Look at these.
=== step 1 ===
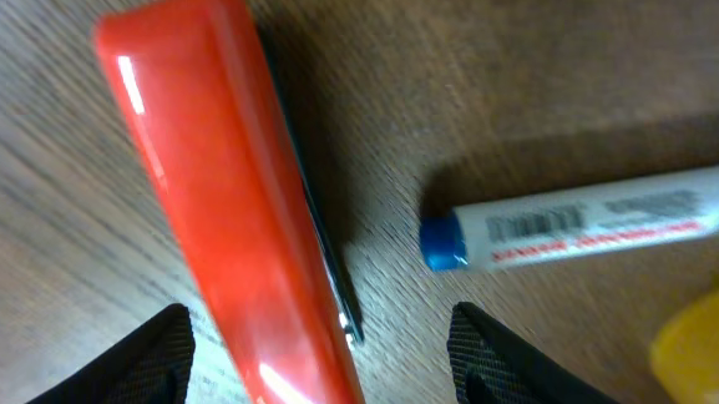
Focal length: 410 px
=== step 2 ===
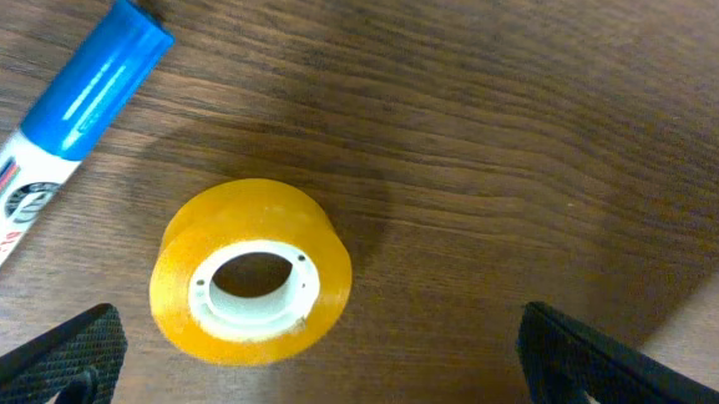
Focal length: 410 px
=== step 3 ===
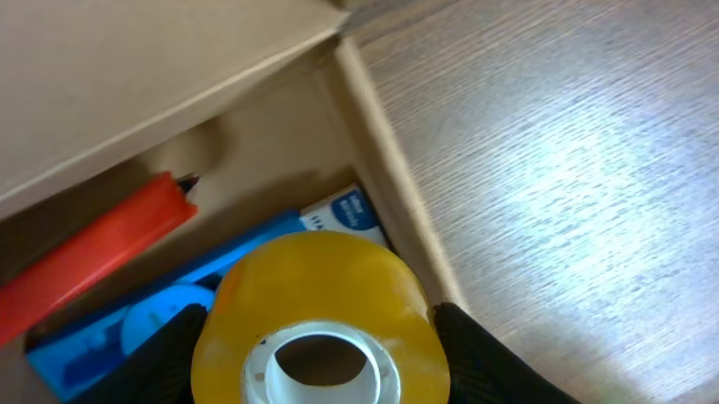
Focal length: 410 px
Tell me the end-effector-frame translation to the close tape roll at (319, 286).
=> Left: 0 millimetres; up: 22 millimetres; back: 13 millimetres
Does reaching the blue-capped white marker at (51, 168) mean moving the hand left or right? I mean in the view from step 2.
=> Left
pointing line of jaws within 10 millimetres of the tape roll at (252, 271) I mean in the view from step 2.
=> Nope
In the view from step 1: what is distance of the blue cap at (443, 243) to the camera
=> 93 millimetres
